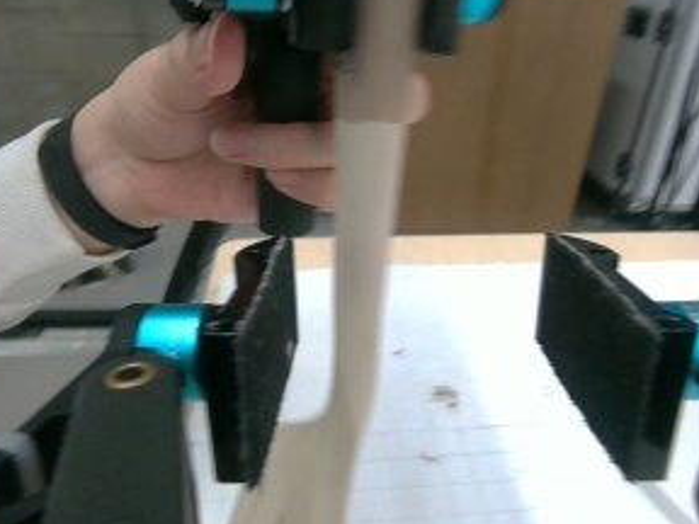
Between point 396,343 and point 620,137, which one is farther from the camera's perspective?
point 620,137

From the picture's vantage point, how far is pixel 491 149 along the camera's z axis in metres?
1.912

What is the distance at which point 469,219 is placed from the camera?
2042 mm

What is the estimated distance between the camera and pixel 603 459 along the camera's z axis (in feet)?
1.040

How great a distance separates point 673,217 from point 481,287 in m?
1.509

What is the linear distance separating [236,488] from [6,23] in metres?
2.487

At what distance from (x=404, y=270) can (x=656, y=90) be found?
6.250 feet

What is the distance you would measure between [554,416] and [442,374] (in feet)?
0.259

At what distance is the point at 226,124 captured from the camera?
20.0 centimetres

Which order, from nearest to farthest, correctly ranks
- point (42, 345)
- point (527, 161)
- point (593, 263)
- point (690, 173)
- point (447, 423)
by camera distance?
point (593, 263) → point (447, 423) → point (42, 345) → point (690, 173) → point (527, 161)

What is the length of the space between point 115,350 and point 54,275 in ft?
0.688

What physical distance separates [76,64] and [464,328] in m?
2.355

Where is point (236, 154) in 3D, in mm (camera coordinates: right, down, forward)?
(-40, -39, 190)

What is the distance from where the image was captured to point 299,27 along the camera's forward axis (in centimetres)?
9.3

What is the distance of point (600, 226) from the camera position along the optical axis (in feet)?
6.817

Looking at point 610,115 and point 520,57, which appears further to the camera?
point 610,115

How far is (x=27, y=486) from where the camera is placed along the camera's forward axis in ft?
0.222

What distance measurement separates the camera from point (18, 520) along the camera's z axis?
60 mm

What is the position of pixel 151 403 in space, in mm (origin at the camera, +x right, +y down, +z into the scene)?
(-23, 17, 63)

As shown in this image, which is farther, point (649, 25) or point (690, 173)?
point (649, 25)

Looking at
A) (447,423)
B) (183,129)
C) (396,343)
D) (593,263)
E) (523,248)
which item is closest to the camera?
(593,263)

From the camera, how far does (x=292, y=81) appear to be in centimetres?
18.8

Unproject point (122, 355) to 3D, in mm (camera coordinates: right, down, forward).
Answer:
(-31, 13, 74)
